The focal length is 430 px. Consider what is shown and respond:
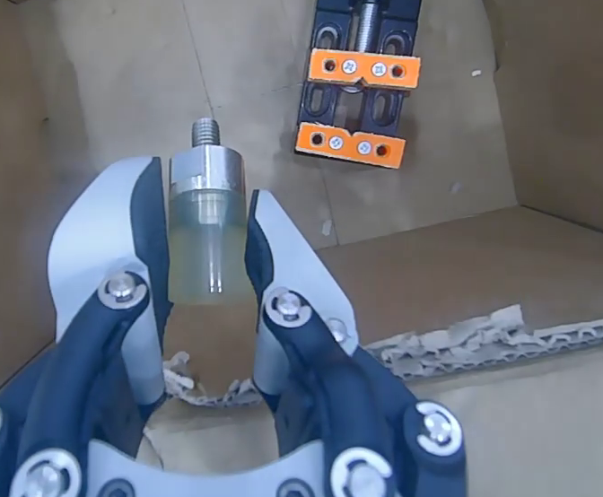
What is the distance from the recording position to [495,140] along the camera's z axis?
28.7 centimetres

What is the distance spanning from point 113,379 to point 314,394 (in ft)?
0.127

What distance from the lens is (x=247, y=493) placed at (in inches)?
2.62

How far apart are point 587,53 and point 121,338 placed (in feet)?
0.718

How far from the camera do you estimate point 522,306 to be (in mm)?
172

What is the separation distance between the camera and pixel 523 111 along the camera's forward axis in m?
0.259

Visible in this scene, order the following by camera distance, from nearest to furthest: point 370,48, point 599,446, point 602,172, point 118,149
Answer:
point 599,446
point 602,172
point 370,48
point 118,149

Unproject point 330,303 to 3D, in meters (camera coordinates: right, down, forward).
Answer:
(0.006, 0.013, 0.104)

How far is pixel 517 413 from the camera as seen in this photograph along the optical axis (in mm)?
144

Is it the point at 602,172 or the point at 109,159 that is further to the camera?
the point at 109,159

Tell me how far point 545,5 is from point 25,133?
0.295 m

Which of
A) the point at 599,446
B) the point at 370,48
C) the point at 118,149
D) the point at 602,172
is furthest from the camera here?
the point at 118,149

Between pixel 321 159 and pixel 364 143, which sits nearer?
pixel 364 143

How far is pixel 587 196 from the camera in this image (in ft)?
0.744

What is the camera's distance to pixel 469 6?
26.5 cm

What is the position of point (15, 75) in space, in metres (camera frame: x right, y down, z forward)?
(-0.182, -0.110, 0.237)

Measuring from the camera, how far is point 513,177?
0.953 ft

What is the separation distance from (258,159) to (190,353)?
0.149m

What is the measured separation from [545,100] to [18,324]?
302 millimetres

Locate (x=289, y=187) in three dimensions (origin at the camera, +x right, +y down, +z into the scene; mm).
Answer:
(-8, -41, 292)

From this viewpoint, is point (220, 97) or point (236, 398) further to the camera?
point (220, 97)

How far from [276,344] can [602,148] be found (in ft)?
0.615

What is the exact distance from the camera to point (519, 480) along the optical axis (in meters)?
0.142
